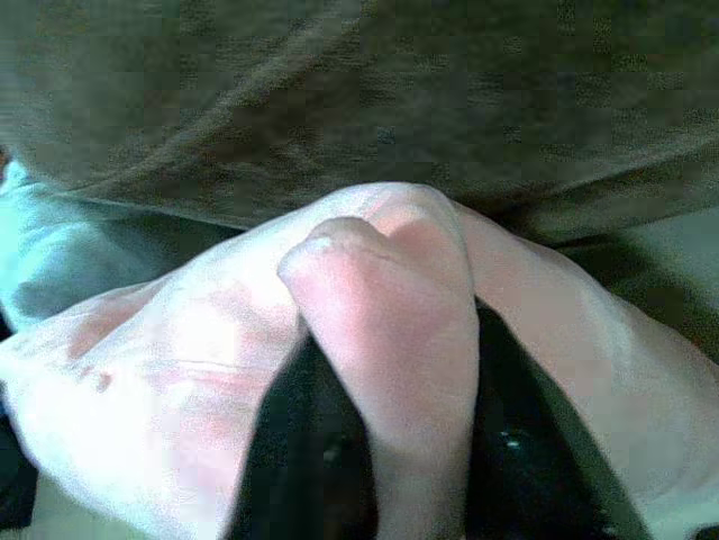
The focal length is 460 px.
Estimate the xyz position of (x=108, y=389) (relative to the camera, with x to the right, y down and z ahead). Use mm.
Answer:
(-72, 35, 128)

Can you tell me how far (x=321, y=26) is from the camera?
0.094 metres

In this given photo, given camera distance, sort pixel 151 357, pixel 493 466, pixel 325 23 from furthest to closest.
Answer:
pixel 151 357, pixel 325 23, pixel 493 466

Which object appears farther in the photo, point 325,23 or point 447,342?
point 325,23

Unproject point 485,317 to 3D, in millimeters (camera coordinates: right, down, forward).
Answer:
(19, 8, 69)

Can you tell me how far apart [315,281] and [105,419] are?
0.333 ft

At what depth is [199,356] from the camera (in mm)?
114

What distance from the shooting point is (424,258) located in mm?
65

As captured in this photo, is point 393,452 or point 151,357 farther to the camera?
point 151,357

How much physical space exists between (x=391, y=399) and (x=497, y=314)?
22 millimetres

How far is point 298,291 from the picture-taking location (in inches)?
2.37

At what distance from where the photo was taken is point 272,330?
11.0 centimetres

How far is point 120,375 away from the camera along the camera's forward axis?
127 millimetres

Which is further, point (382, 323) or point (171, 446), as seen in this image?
point (171, 446)

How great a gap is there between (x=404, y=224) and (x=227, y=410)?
63 mm

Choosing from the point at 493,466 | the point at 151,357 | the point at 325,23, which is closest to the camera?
the point at 493,466

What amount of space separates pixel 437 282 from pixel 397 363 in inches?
0.49

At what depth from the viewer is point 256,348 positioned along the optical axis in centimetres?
10.8

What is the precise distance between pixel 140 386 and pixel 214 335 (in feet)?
0.083

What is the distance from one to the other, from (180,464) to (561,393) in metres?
0.085

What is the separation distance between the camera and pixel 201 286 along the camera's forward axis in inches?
5.19

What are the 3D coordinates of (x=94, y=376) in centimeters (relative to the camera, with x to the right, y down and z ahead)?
(-8.0, 3.3, 13.6)

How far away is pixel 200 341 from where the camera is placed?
0.383ft
